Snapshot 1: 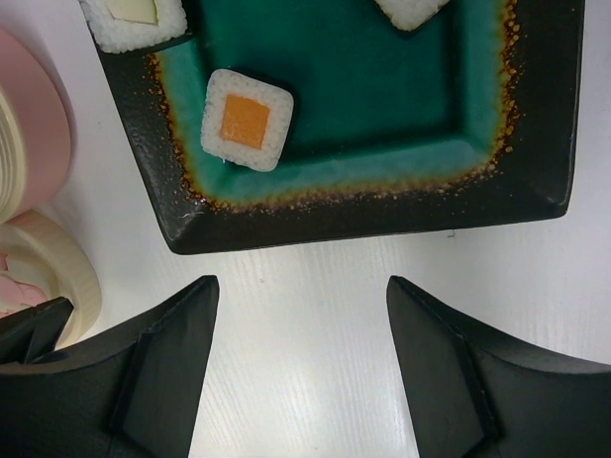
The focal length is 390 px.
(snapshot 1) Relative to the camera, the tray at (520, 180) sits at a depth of 18 centimeters.
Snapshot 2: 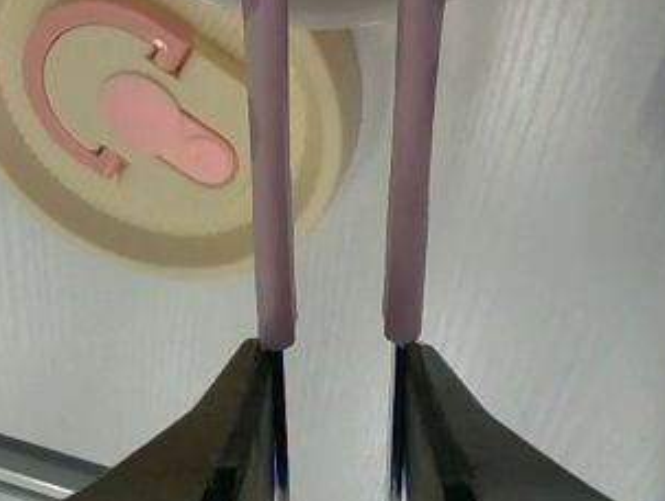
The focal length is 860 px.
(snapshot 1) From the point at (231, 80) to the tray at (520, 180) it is 14 centimeters.
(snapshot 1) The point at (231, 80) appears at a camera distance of 17 centimeters.
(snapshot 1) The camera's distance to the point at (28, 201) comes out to 21 centimeters.
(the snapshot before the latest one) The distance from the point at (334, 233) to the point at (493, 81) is 10 centimeters.
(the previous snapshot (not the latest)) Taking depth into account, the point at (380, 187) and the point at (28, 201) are 19 centimeters apart.
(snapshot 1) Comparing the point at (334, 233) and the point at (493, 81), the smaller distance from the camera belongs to the point at (493, 81).
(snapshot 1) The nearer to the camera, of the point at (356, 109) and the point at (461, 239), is the point at (356, 109).
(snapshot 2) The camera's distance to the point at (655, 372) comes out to 27 centimeters.
